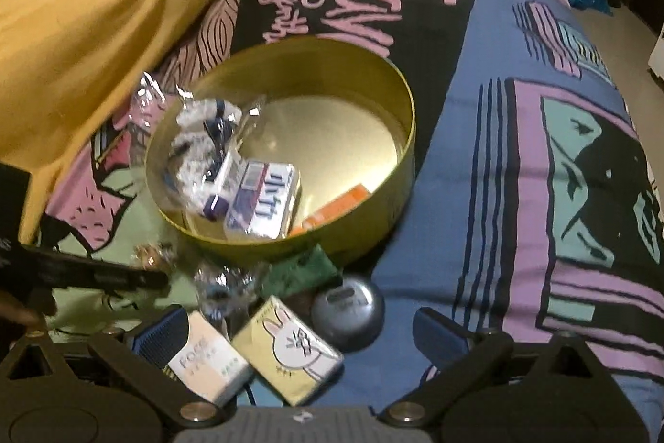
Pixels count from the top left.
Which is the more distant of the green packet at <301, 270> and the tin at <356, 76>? tin
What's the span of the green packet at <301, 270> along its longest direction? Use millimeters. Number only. 63
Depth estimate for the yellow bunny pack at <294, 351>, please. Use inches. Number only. 10.1
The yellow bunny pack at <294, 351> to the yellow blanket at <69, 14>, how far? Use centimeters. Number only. 56.8
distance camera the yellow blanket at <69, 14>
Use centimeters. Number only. 39.4
